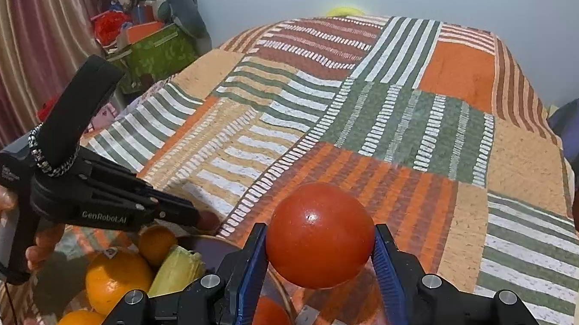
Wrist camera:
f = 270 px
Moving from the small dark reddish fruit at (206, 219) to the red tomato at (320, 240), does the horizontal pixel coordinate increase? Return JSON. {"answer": "yes"}
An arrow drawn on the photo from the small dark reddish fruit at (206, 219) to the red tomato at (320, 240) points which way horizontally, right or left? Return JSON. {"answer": "right"}
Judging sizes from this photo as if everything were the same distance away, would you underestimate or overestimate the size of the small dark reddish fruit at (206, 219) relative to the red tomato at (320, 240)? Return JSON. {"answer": "underestimate"}
